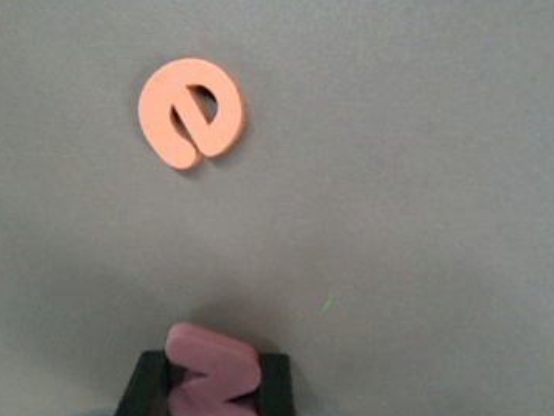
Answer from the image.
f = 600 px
Q1. Distance of pixel x=266, y=47 relative to pixel x=64, y=304? Measure in millimetres. No need to be exact.
A1. That's roughly 87 millimeters.

Q2. Determine whether pixel x=21, y=50 is located at a distance greater than 200 millimeters from the camera.
A2. No

Q3. what depth is pixel x=545, y=200 at
Measure in millimetres. No need to be exact.
A3. The depth is 152 millimeters.

Q4. How far is pixel x=266, y=47 from where the picture was taken? Measure in millimetres. No need to be exact.
A4. Approximately 150 millimeters.

Q5. Not the pixel distance, the real one: how far is pixel x=21, y=50 from pixel x=492, y=218? Measure in millimetres. No need to be exact.
A5. approx 129 millimeters

